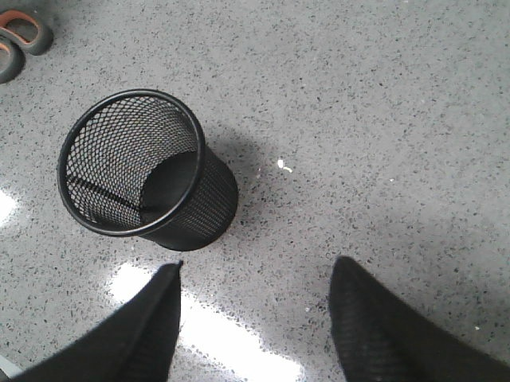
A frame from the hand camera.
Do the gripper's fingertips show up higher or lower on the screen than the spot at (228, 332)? In the photo, the gripper's fingertips appear higher than the spot at (228, 332).
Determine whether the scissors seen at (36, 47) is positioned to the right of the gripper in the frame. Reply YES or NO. NO
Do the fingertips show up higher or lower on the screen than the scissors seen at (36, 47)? The fingertips are lower in the photo.
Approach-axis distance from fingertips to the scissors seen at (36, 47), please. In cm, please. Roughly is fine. Close to 31 centimetres.
